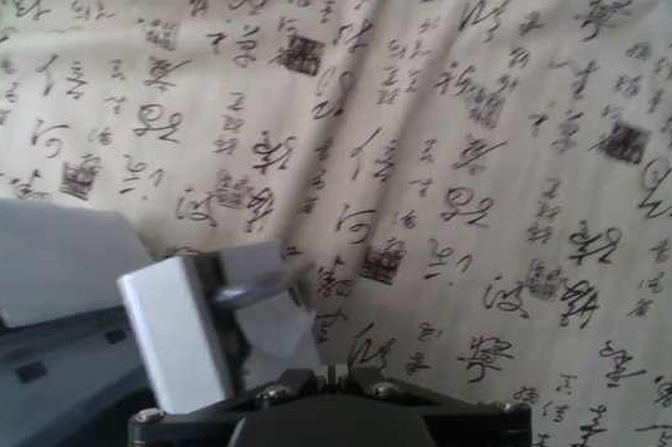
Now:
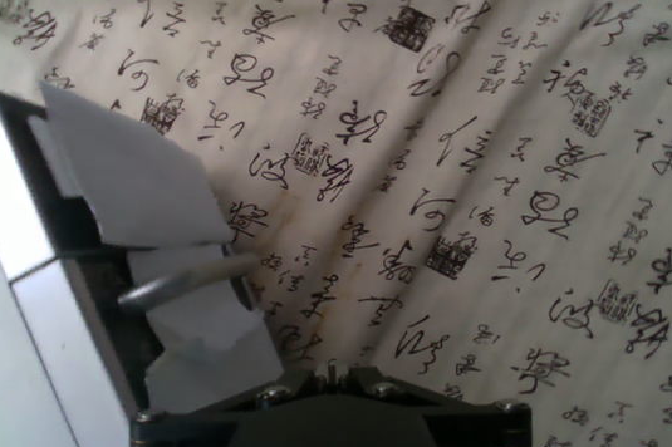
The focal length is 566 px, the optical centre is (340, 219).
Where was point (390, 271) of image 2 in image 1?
[326, 288]
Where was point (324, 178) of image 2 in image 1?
[250, 210]
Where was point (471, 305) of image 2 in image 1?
[409, 307]
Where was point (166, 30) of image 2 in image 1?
[70, 94]
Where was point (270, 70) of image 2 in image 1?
[178, 116]
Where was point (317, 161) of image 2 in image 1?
[240, 194]
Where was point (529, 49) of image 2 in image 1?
[416, 57]
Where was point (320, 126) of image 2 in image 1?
[236, 160]
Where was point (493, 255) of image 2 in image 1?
[421, 255]
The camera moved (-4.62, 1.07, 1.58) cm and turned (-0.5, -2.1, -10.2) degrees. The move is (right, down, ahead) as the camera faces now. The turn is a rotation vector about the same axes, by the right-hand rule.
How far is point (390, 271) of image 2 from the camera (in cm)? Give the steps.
In image 1: (326, 288)
Lens distortion: small
With the camera's turn undone = (326, 288) rotated by (0.5, 2.1, 10.2) degrees = (335, 281)
Disparity in x = 335 - 390 = -55 px
Pixels from centre = 335 - 340 = -5 px
Depth = (focal length * move right - pixels from centre * move ahead) / disparity = (566 * (-4.62) - (-5) * 1.58) / (-55) = (-2614.92 - (-7.9)) / (-55) = -2607.02 / (-55) = 47.4 cm
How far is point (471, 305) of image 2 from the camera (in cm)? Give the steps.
In image 1: (409, 307)
Lens distortion: small
With the camera's turn undone = (409, 307) rotated by (0.5, 2.1, 10.2) degrees = (414, 315)
Disparity in x = 414 - 471 = -57 px
Pixels from centre = 414 - 340 = 74 px
Depth = (focal length * move right - pixels from centre * move ahead) / disparity = (566 * (-4.62) - 74 * 1.58) / (-57) = (-2614.92 - 116.92) / (-57) = -2731.84 / (-57) = 47.9 cm
